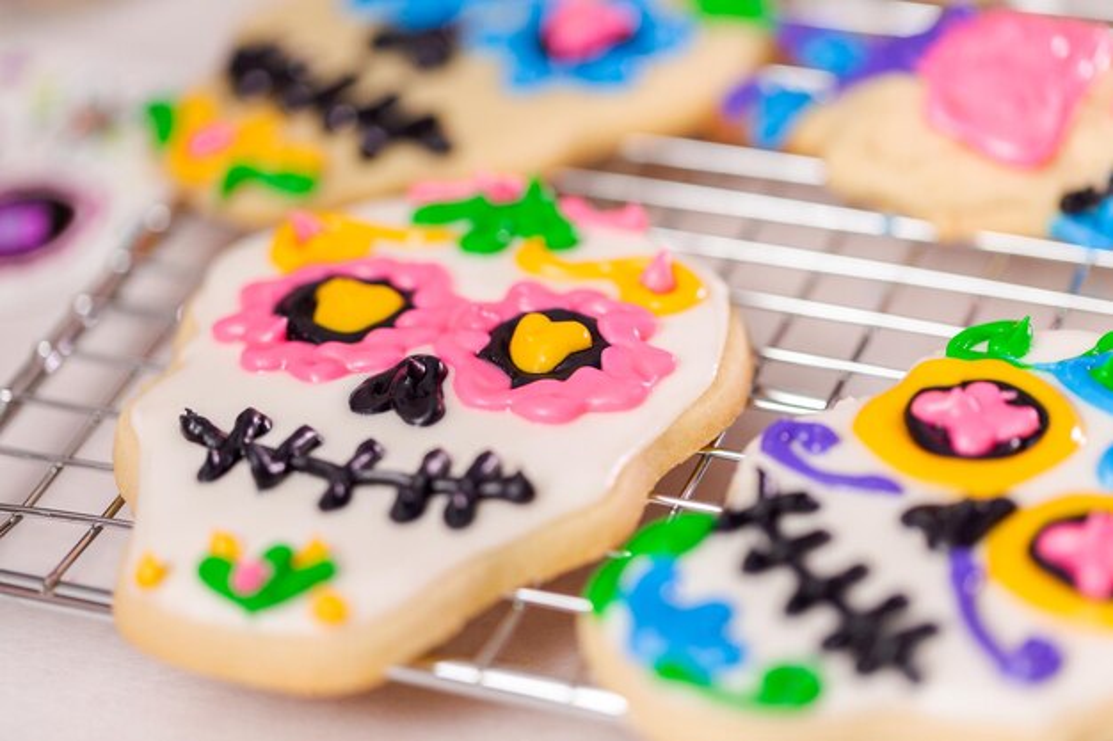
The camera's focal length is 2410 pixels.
Input: Identify whichever of the surface at [884, 301] and the orange icing detail at [964, 471] lies farther from the camera. Format: JSON
Output: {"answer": "surface at [884, 301]"}
Input: If I drew a straight line from the decorated sugar cookie at [409, 427] to the black icing outline at [354, 471], how long would it be (cm)? Format: JSON
Output: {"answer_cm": 1.3}
Input: How do the surface at [61, 148] and the decorated sugar cookie at [409, 427] compare, which is closer to the camera? Format: JSON
Output: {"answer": "decorated sugar cookie at [409, 427]"}
Input: If you stretched a string from the pink icing flower at [336, 352] straight to the orange icing detail at [964, 471], how long would it be (cm)? Format: JSON
Output: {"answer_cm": 9.5}
